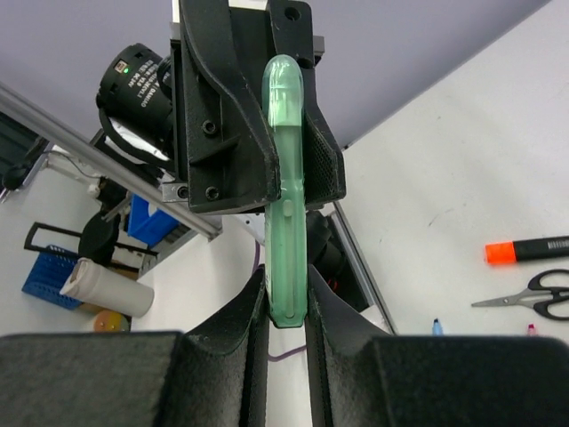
is the point at (448, 16) further away than 850 millimetres from cam
Answer yes or no.
no
How far apart are the point at (180, 181) and the point at (380, 233) in real space, point to point? A rough figure will do. Reply in plain English.
They're about 450 millimetres apart.
From the camera, how far is the point at (180, 181)? A rough figure will do. Reply in plain English.
That's 173 millimetres.
how far apart the point at (427, 256) and the point at (448, 16)
A rough figure will do. Reply in plain English.
Approximately 453 millimetres.
what is distance of the point at (402, 140) to the camera
A rough figure will do. Reply in plain English.
645 millimetres or so.
